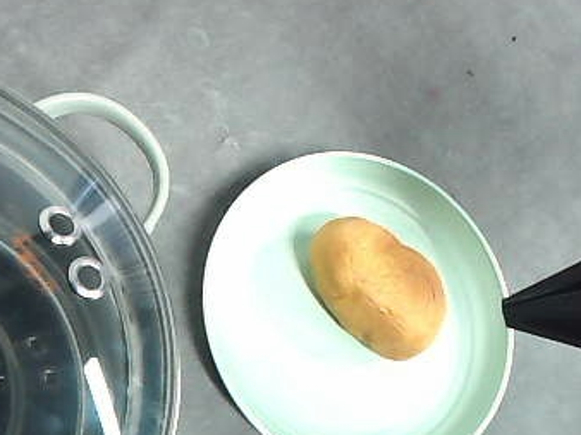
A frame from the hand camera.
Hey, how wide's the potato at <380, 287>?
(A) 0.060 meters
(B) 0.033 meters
A
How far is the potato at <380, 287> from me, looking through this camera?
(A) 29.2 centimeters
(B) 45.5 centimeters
B
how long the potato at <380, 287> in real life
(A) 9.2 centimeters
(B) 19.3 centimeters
A
